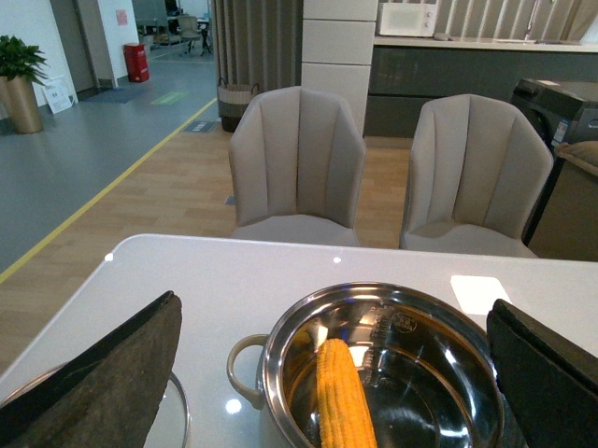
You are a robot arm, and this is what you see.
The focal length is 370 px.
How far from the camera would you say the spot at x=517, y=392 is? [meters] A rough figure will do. 0.09 meters
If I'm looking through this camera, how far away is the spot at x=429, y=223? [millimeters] 1444 millimeters
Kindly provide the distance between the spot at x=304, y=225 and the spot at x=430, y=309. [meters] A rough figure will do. 1.02 meters
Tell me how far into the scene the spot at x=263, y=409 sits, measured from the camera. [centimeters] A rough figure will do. 35 centimeters
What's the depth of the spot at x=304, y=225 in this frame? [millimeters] 1440 millimeters
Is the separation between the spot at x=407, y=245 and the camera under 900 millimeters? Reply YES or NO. NO
